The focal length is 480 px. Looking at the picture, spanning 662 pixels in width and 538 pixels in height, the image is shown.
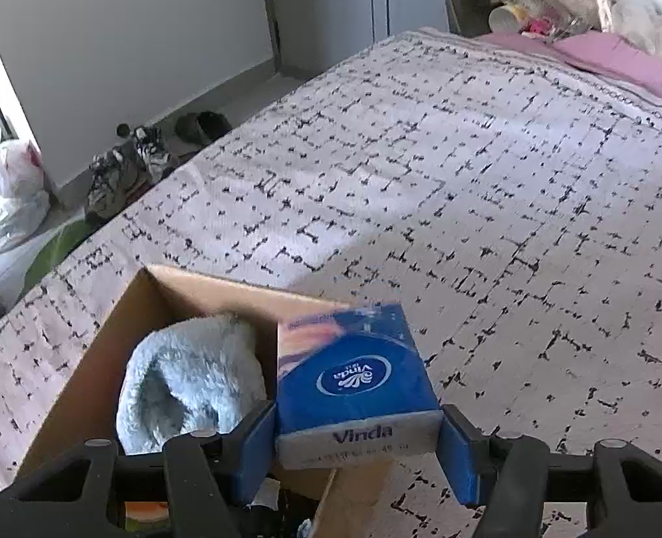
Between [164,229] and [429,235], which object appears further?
[164,229]

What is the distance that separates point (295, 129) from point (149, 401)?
368 mm

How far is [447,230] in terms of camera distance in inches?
15.17

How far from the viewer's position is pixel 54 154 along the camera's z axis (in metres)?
1.204

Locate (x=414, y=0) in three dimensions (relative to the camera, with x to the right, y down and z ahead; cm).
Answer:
(22.2, -75.8, 120.0)

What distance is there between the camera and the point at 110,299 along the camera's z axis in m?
0.382

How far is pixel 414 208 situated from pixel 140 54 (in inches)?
48.73

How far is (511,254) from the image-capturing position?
357 millimetres

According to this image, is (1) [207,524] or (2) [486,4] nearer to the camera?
(1) [207,524]

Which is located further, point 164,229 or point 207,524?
point 164,229

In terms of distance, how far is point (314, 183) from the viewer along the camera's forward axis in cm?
45.1

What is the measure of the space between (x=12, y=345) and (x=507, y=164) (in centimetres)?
48.5

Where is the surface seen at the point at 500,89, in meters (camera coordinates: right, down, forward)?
(0.202, -0.219, 0.534)

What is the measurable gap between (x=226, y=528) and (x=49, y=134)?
1415 millimetres

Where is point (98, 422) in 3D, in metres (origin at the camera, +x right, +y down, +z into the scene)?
(-0.132, 0.084, 0.241)

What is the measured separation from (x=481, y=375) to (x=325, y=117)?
13.74 inches

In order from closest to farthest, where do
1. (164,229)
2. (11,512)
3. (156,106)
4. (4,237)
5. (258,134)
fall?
(11,512) < (164,229) < (258,134) < (4,237) < (156,106)

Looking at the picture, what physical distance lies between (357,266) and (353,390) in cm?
24.4

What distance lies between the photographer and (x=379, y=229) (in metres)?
0.395

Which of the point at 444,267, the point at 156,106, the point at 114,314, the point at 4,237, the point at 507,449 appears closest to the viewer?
the point at 507,449

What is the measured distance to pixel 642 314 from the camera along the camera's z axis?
11.59 inches

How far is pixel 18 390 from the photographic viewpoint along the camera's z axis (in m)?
0.324

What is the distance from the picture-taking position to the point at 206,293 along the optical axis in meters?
0.266
